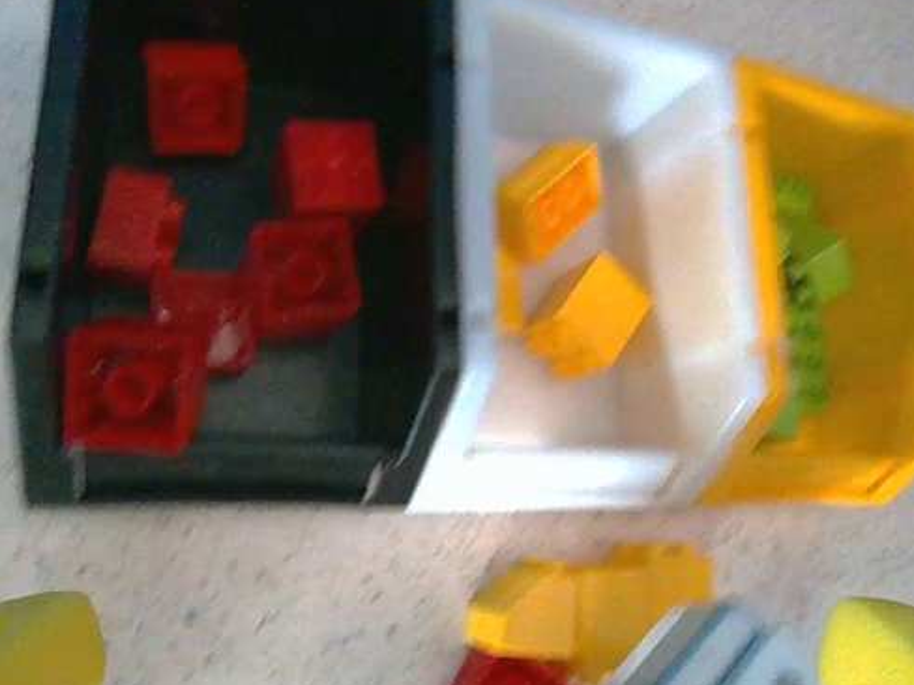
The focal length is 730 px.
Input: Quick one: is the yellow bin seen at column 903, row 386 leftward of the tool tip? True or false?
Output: false
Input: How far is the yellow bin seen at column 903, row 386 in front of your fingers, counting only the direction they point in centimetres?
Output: 22.8 cm
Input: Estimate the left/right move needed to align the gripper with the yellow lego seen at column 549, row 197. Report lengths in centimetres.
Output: 3.7 cm to the right
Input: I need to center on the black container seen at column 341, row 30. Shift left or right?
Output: left
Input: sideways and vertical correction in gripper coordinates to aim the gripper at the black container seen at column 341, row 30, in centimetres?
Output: 4.3 cm to the left, 6.2 cm up
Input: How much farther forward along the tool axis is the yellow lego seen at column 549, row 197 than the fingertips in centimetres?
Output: 23.5 cm
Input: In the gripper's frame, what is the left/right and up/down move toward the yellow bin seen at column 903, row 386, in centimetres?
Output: 20.4 cm to the right, 8.7 cm down
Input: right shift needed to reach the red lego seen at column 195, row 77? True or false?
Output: false
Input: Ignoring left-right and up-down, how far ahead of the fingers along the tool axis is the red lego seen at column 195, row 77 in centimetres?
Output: 19.9 cm
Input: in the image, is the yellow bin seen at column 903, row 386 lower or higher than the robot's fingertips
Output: higher
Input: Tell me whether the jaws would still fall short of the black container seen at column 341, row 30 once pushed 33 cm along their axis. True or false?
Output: false
